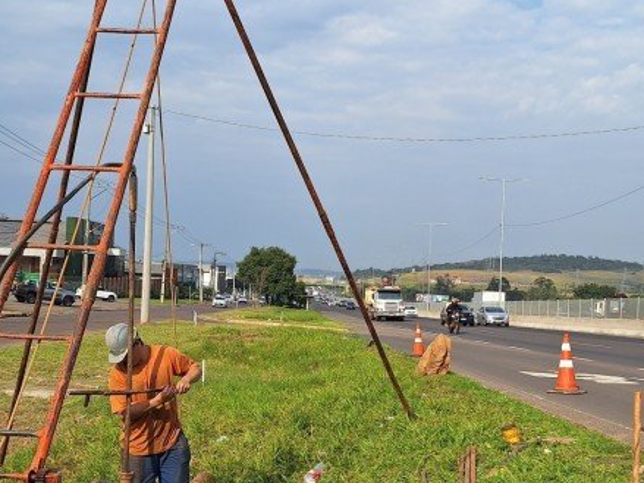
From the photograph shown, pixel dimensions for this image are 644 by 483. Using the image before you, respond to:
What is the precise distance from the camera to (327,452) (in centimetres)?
928

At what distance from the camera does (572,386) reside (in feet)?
52.3

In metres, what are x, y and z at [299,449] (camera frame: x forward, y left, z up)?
(9.51, 0.21, -2.01)

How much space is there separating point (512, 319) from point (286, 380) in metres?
63.2

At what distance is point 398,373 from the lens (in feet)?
50.2

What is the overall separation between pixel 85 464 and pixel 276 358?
1315 centimetres

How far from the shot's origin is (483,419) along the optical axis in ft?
32.3

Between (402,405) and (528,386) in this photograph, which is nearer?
(402,405)

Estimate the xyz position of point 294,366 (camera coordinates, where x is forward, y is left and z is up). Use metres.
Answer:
(20.55, 0.58, -2.59)

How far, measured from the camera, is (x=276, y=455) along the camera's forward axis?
9.09 meters

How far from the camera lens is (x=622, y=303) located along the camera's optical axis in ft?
187

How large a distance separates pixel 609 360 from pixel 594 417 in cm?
1359

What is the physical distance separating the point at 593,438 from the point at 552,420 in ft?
4.18

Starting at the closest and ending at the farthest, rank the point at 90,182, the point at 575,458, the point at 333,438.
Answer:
the point at 90,182 → the point at 575,458 → the point at 333,438

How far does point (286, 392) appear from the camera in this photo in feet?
46.6

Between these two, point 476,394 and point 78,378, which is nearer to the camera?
point 476,394

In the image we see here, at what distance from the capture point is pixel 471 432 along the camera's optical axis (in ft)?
29.2

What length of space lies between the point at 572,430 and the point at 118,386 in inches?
195

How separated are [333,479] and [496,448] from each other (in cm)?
139

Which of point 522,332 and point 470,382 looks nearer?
point 470,382

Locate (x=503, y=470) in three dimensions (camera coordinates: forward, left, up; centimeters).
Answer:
(722, -131, -166)

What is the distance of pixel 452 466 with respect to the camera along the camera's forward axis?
7761 millimetres

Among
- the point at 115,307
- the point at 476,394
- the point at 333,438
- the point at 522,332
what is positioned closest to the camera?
the point at 333,438
